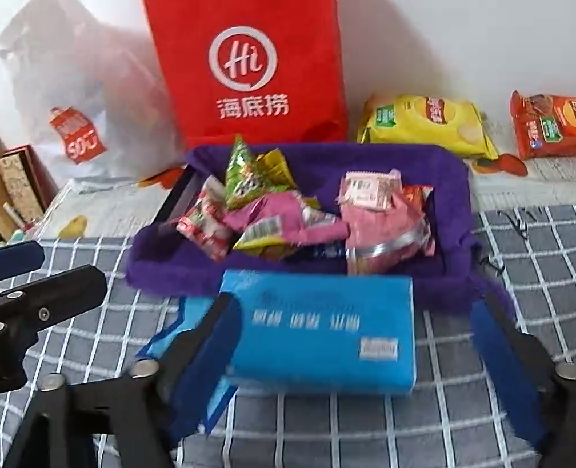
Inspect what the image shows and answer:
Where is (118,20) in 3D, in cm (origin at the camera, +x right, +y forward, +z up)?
(-30.6, 46.6, 34.1)

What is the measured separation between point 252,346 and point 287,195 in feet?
0.478

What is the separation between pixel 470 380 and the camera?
242 mm

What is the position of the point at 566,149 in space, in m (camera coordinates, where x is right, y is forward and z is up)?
(0.396, 0.382, 0.118)

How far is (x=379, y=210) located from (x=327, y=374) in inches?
6.13

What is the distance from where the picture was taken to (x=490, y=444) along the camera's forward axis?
203 mm

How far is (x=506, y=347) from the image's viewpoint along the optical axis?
78mm

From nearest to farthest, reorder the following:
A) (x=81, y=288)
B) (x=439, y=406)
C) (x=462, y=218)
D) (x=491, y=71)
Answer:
(x=81, y=288) → (x=439, y=406) → (x=462, y=218) → (x=491, y=71)

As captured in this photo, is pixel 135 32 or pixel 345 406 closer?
pixel 345 406

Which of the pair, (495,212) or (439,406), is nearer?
(439,406)

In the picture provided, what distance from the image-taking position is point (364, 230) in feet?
1.019

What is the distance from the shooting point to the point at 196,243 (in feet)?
1.308

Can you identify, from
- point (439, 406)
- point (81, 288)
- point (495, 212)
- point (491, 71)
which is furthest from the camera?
point (491, 71)

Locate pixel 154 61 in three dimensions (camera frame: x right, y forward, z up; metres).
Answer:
(-0.235, 0.508, 0.275)

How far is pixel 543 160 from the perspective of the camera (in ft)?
1.317

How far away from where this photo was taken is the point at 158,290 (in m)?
0.346

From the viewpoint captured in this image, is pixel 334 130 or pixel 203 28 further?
pixel 334 130

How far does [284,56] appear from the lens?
0.367 m

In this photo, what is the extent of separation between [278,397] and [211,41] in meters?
0.379

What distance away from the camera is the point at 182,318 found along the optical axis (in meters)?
0.338

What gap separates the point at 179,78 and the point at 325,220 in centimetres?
27.1

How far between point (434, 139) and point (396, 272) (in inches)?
7.99

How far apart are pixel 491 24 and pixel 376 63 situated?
0.191 metres
